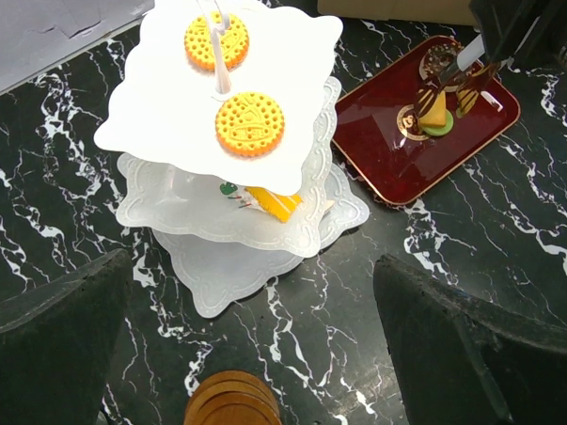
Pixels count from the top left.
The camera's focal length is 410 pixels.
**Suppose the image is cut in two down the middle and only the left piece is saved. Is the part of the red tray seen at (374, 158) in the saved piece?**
no

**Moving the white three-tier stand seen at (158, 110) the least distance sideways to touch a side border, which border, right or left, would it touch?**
left

